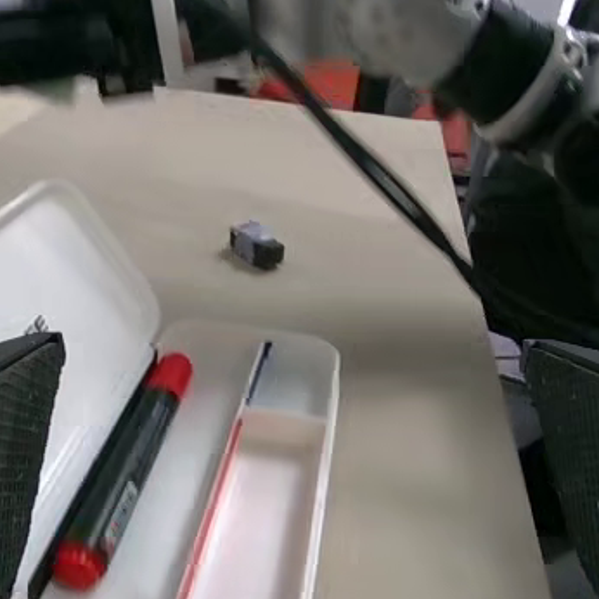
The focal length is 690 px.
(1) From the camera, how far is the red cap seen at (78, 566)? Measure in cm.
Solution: ~22.4 centimeters.
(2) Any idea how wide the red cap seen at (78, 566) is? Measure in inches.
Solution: ~0.6 inches.
